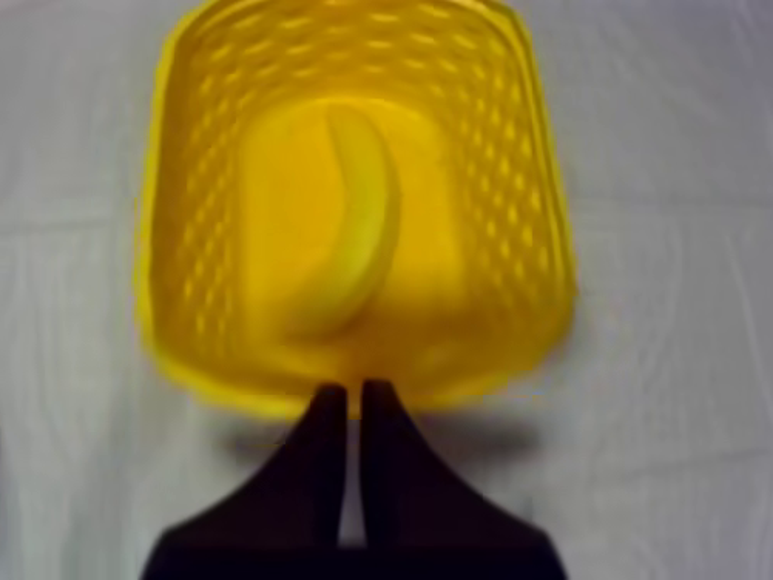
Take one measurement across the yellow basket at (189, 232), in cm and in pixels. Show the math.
Actual span ≈ 17.5 cm
Opposite edges: (141, 209), (565, 209)
Span in pixels = 565 − 141 = 424 px
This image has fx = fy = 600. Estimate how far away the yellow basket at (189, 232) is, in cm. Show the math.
Depth = focal length × actual span ÷ span in pixels = 600 × 17.5 ÷ 424 = 24.8 cm
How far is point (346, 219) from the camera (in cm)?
34.3
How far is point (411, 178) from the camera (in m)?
0.35
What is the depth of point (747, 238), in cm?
35.4
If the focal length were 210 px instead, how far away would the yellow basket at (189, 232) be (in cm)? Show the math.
Depth = focal length × actual span ÷ span in pixels = 210 × 17.5 ÷ 424 = 8.7 cm
